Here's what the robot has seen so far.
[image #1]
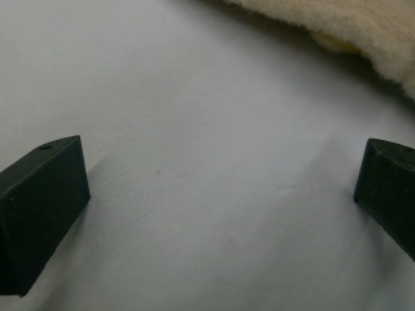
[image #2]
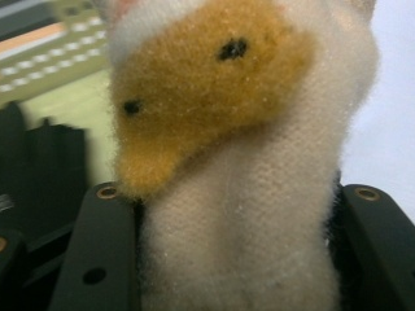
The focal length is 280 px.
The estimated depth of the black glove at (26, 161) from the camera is 223 millimetres.
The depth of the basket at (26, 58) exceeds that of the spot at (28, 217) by 41 millimetres.
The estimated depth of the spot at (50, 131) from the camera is 235 millimetres.
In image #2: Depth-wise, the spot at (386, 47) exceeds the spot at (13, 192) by 80 millimetres.
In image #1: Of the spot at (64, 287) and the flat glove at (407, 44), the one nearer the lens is the spot at (64, 287).
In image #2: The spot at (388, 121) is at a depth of 262 millimetres.
